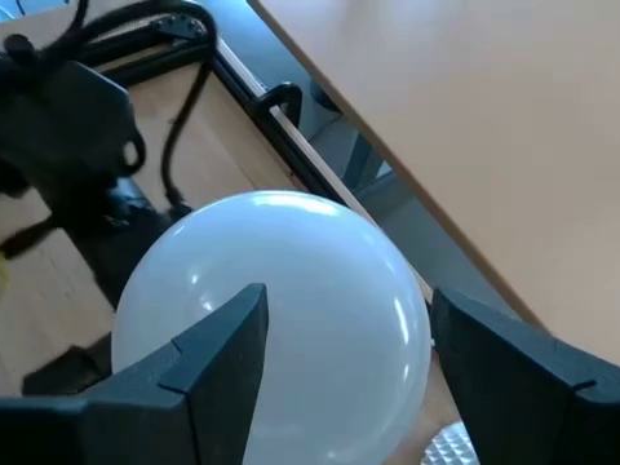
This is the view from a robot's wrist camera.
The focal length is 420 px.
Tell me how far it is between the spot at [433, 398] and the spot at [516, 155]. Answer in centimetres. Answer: Close to 34.5 centimeters.
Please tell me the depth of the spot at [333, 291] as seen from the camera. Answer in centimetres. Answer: 14.1 centimeters from the camera.
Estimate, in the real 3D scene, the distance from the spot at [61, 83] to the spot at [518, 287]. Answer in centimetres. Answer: Around 48.5 centimeters, point to point.
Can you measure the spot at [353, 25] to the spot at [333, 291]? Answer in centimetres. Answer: Somewhere around 58.8 centimeters.
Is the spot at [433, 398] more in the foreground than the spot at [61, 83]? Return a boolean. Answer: false
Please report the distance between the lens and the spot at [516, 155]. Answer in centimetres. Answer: The camera is 56.2 centimeters from the spot at [516, 155].
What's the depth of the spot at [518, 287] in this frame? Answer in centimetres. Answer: Looks like 48.8 centimeters.
